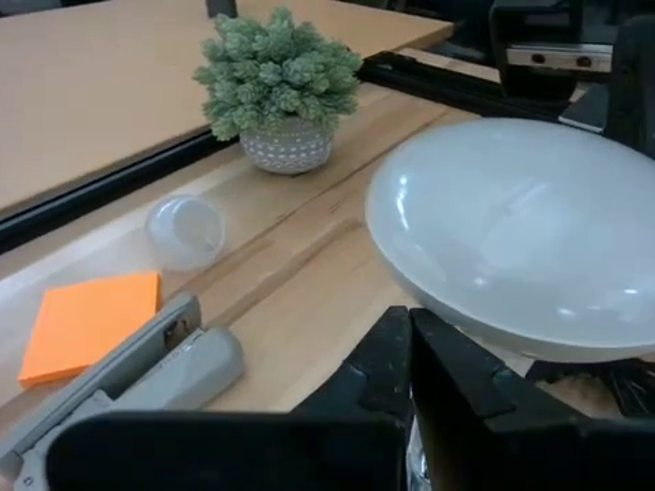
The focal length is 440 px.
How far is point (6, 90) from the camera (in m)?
0.609
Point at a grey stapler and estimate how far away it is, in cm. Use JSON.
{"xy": [176, 363], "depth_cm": 24.1}
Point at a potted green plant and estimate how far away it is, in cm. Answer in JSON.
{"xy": [279, 81], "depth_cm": 36.7}
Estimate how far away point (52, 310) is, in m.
0.292
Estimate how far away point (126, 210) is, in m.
0.393
